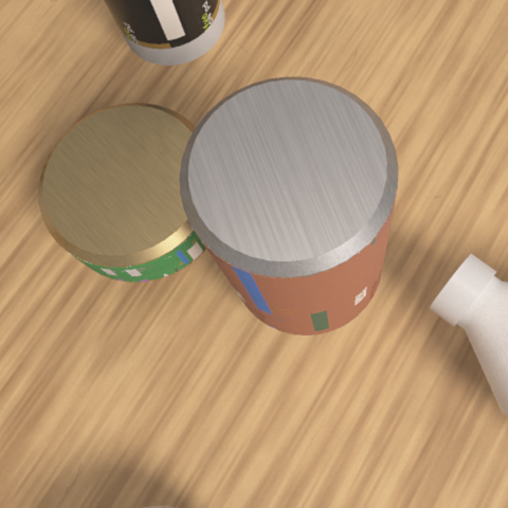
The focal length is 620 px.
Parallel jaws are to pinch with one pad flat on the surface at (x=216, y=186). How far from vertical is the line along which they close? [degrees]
0 deg
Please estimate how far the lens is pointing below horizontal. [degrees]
70 deg
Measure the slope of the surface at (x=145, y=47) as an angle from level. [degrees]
89 deg
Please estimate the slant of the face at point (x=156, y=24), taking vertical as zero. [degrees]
0 deg
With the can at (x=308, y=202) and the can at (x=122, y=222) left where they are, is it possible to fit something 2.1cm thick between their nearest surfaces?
nope
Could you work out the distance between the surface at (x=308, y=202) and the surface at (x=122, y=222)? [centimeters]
11.9cm
